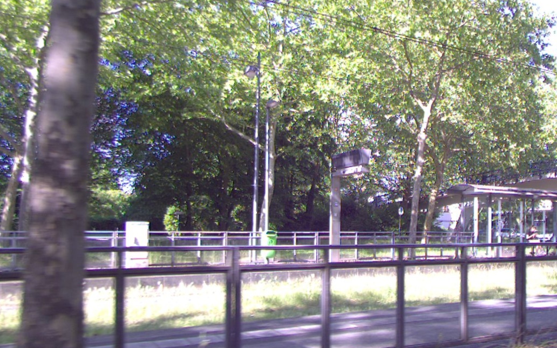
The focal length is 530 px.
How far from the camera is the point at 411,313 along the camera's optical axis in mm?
6090

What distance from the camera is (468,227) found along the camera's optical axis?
1867 cm

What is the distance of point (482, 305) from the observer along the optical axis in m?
6.72

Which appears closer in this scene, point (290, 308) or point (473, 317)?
point (473, 317)

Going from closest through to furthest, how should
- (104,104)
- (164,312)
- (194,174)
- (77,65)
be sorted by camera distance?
(77,65)
(164,312)
(104,104)
(194,174)

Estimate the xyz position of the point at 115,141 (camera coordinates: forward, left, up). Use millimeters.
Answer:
(32618, 9313, 1734)

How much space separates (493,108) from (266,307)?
27006 millimetres

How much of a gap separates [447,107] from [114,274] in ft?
80.3

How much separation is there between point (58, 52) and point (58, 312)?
6.36 m

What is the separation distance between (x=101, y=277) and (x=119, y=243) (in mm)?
215

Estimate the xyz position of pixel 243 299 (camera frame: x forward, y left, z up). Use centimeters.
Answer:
(934, 60, -212)

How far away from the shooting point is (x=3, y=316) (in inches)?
315

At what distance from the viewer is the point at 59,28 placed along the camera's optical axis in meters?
2.75

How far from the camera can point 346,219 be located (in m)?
52.7

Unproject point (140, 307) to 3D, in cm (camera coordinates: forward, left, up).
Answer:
(844, 210, -200)

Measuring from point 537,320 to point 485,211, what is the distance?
13534mm

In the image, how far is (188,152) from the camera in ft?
122

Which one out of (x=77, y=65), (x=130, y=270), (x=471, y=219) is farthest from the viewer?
(x=471, y=219)

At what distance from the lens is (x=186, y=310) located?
27.7 ft

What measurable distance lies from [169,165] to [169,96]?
483cm

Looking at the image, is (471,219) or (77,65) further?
(471,219)

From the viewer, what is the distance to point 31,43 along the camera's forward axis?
272cm
